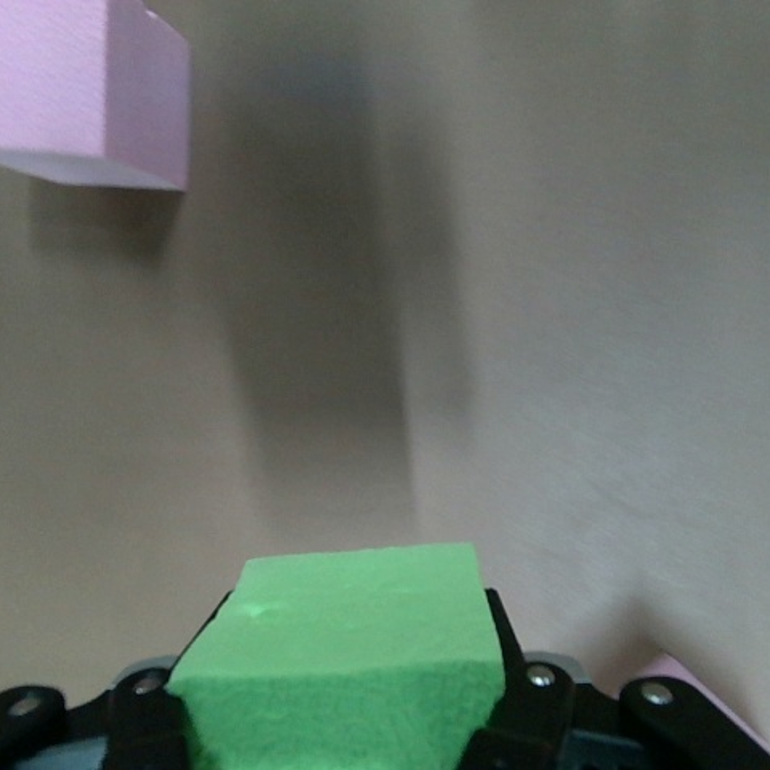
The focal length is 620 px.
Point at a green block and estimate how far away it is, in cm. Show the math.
Pixel: (340, 661)
Endpoints: (183, 656), (501, 656)
Size in pixels = 501 - 183 = 318 px
Real size ≈ 5.8 cm
Depth = focal length * real size / size in pixels = 620 * 5.8 / 318 = 11.3 cm
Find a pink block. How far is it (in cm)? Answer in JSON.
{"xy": [66, 92], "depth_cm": 20.4}
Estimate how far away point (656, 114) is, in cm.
24.3
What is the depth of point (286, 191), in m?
0.263
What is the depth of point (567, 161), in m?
0.249
